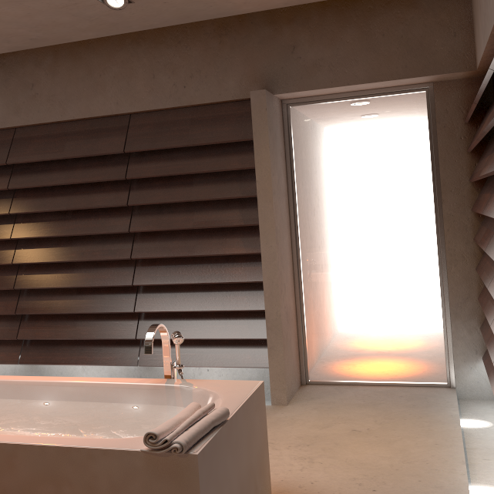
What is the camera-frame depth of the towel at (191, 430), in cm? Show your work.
Edges: (149, 449), (228, 409)
Actual size across the view ≈ 30.3 cm
Apparent size = √((228 - 149)² + (449 - 409)²) = 89 px
Focal length ≈ 680 px
Distance from the camera = focal length · actual size / apparent size = 680 · 30.3 / 89 = 231.5 cm
